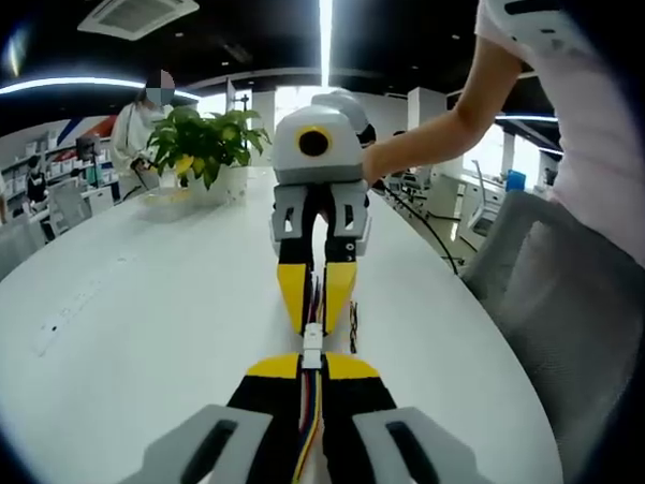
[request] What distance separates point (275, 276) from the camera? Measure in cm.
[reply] 30.5 cm
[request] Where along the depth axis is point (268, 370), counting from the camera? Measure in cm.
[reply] 8.0 cm
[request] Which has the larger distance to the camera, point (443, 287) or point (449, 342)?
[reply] point (443, 287)
